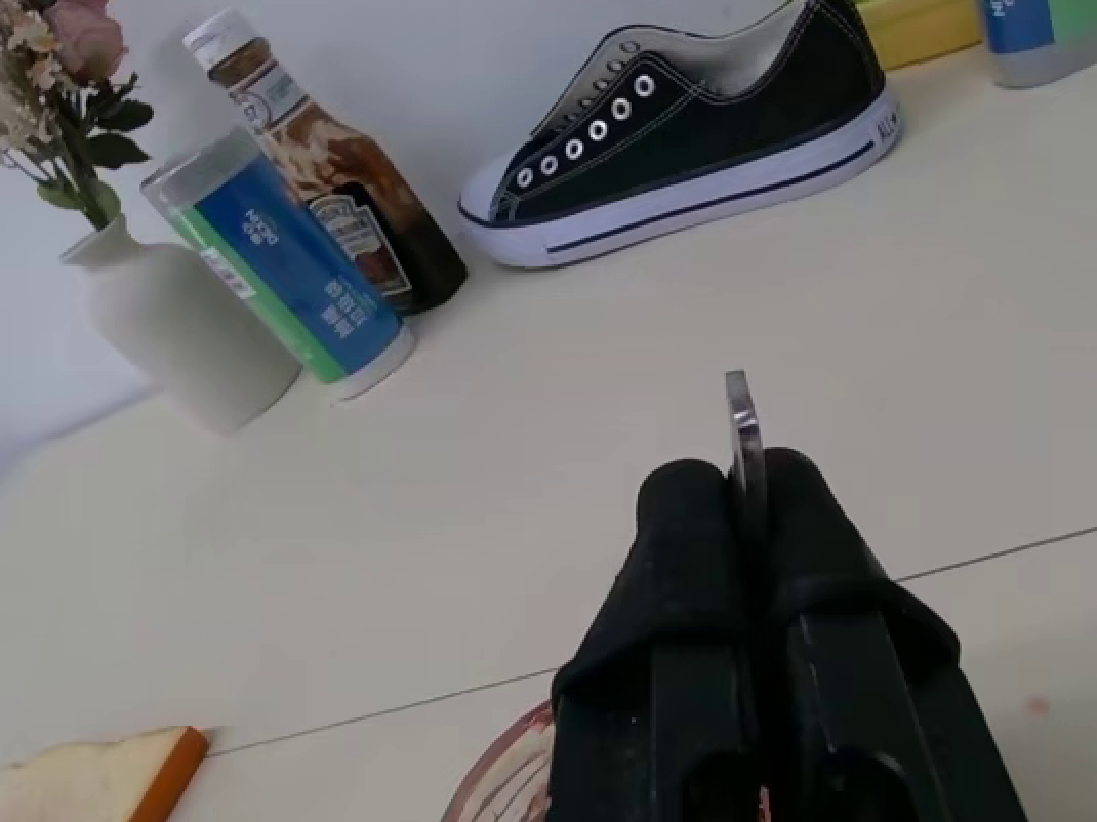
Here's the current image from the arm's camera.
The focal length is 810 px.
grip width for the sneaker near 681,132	10 cm
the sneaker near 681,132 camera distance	40 cm
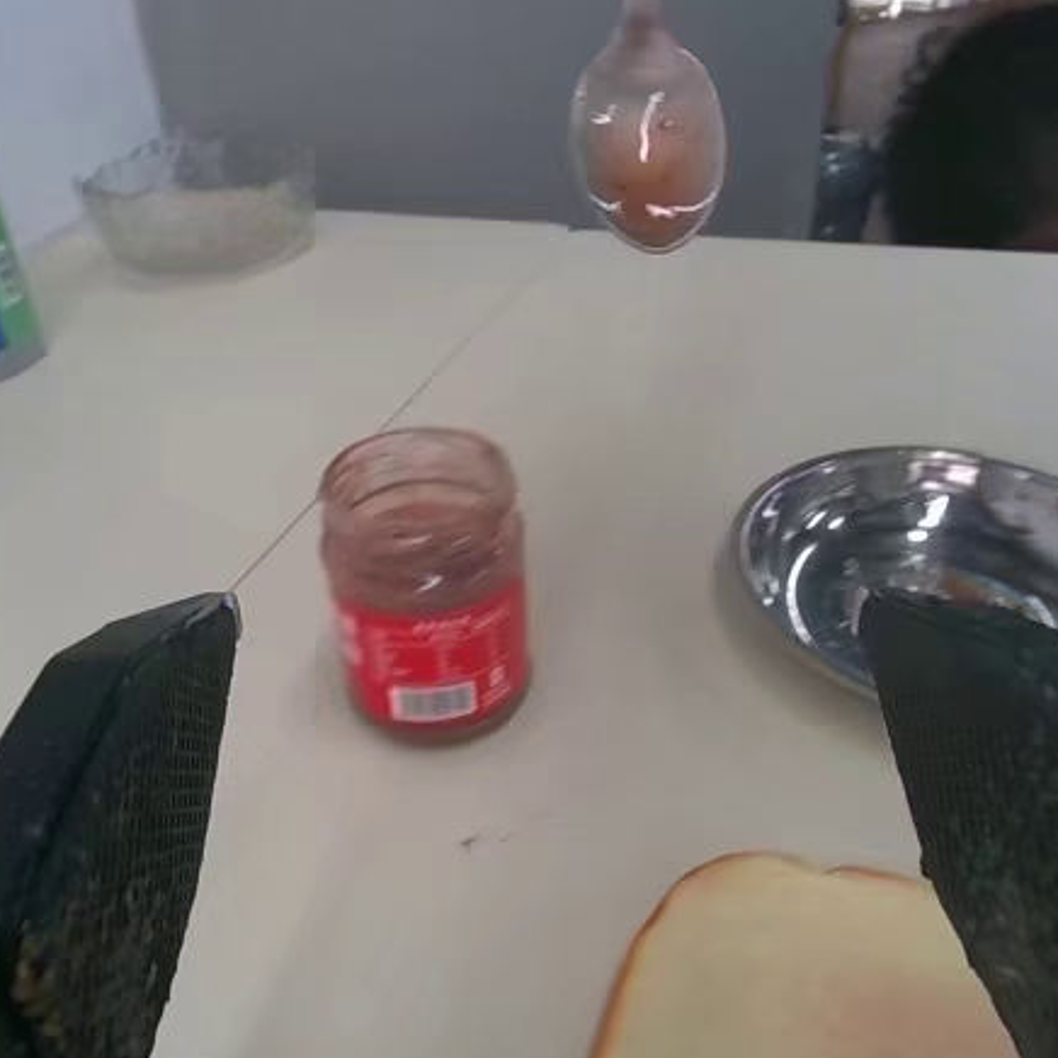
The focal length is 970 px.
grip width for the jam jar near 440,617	5 cm
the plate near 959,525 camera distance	33 cm
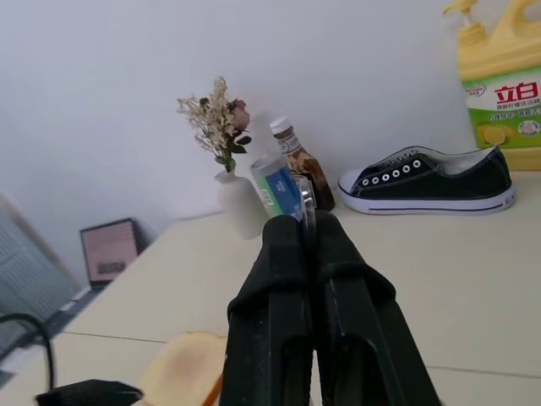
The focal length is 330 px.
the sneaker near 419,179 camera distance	49 cm
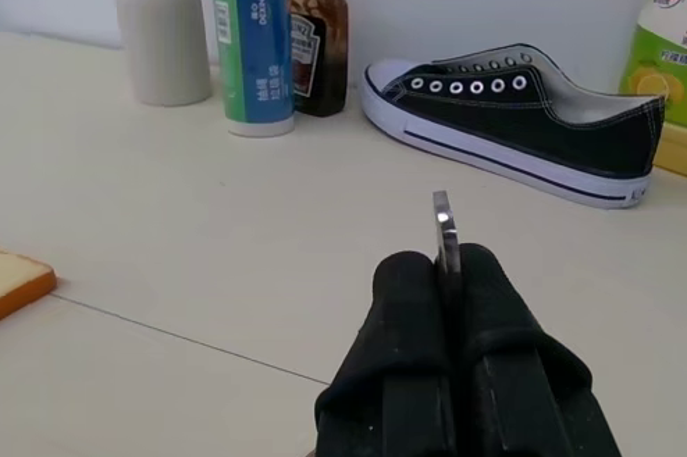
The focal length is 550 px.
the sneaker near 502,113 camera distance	43 cm
